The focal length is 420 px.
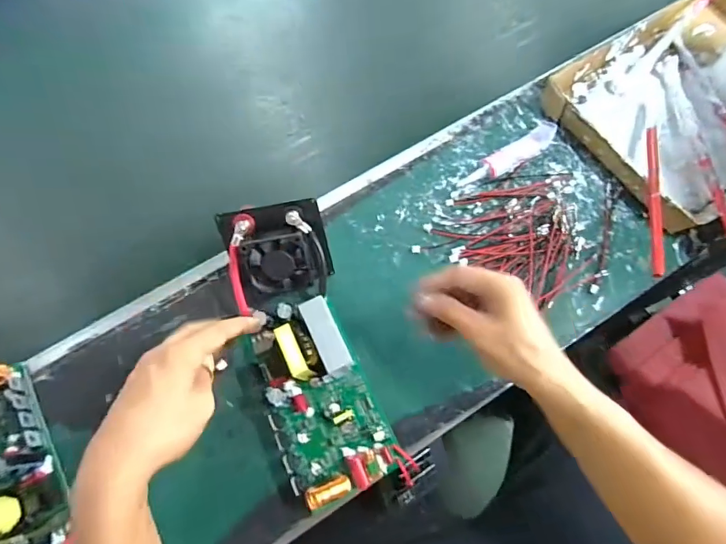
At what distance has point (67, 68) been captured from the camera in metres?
0.757

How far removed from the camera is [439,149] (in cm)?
50.9

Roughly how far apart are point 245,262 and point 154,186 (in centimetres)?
56.4

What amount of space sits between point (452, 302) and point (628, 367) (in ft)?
2.810

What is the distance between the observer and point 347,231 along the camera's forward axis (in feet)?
1.567

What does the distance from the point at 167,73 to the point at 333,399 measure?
0.782 metres

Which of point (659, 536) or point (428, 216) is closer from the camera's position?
point (659, 536)

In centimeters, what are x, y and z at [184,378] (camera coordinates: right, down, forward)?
(-13.1, 7.9, 32.5)

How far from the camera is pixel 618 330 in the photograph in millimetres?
1063

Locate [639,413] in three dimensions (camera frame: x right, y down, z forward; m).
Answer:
(0.658, 0.337, 0.947)

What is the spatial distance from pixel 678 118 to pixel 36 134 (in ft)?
3.154

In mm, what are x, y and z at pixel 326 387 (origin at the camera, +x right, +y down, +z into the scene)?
(-34, 114, 420)

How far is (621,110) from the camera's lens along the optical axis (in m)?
0.505

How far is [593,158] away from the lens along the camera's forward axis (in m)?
0.481

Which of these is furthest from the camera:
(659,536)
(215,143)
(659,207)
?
(215,143)

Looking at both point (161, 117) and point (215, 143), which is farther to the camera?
point (215, 143)

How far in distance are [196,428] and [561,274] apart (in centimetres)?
36.9

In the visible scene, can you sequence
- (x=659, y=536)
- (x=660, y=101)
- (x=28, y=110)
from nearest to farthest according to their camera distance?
(x=659, y=536) < (x=660, y=101) < (x=28, y=110)

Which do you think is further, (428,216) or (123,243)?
(123,243)

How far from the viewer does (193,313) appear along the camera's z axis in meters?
0.470

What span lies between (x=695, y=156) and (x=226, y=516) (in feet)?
2.042

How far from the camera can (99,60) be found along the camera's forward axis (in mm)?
791

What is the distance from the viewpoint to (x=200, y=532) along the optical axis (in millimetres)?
385
